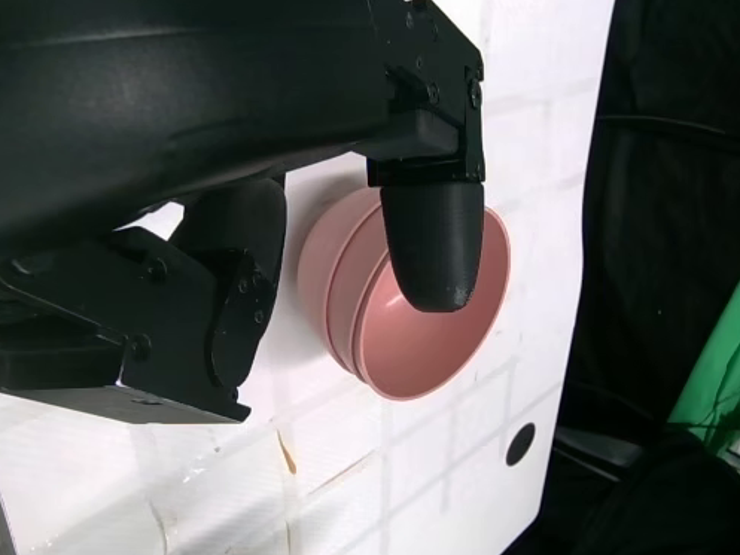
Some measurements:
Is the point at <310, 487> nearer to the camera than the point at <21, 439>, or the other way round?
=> point at <21, 439>
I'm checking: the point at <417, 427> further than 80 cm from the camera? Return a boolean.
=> false
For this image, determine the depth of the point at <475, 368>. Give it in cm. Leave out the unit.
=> 56.4
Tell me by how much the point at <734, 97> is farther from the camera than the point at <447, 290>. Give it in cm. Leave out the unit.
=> 59.5
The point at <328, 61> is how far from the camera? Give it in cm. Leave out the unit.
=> 8.4
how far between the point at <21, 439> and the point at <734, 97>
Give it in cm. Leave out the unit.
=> 84.9
